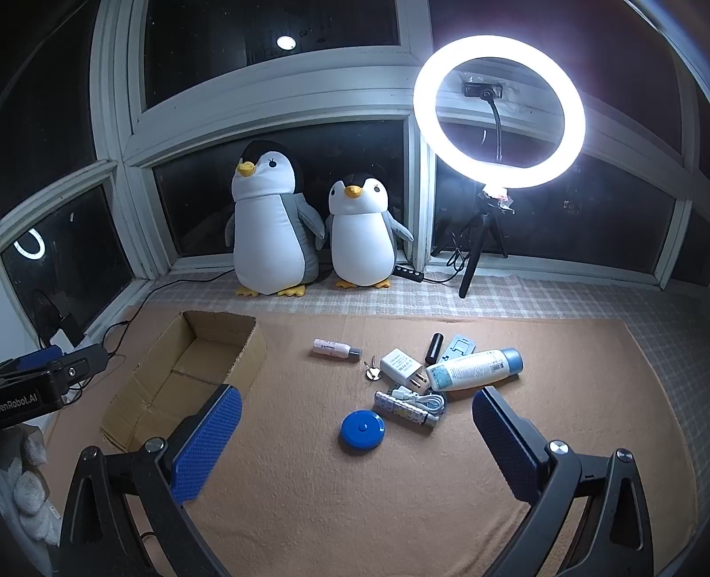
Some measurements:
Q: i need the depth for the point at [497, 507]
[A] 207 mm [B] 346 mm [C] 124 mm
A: A
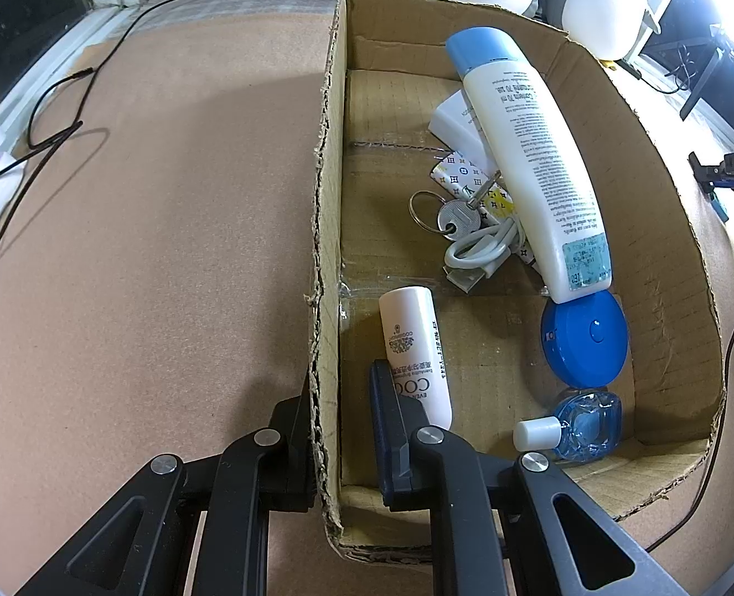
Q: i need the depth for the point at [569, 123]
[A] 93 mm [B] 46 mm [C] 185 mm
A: C
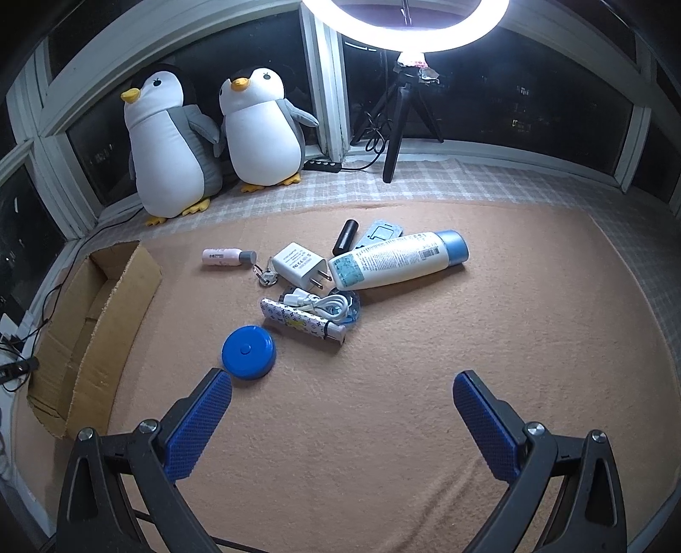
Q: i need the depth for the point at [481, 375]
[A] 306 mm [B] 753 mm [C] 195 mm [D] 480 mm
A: C
